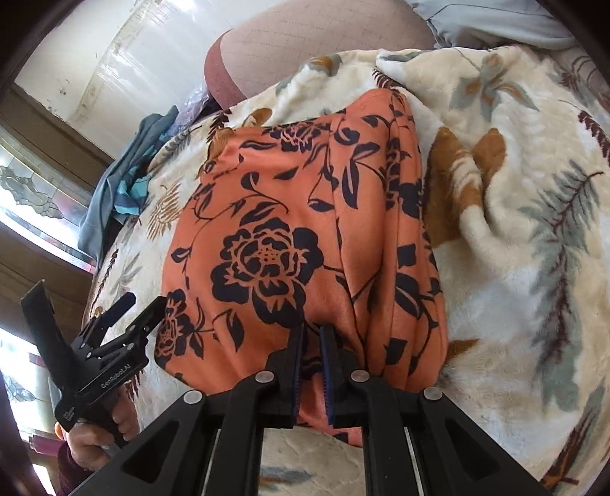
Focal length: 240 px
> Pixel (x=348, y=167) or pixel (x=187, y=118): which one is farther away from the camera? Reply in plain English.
Pixel (x=187, y=118) is the more distant one.
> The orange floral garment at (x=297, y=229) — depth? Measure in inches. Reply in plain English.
I'd say 5.6in.
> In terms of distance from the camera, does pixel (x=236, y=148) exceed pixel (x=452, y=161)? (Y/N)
Y
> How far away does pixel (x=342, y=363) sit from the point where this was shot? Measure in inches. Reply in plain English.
Around 3.5in.
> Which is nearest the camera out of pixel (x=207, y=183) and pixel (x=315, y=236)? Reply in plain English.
Pixel (x=315, y=236) is nearer.
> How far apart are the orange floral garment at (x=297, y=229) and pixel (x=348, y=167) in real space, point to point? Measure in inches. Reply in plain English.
roughly 2.0in
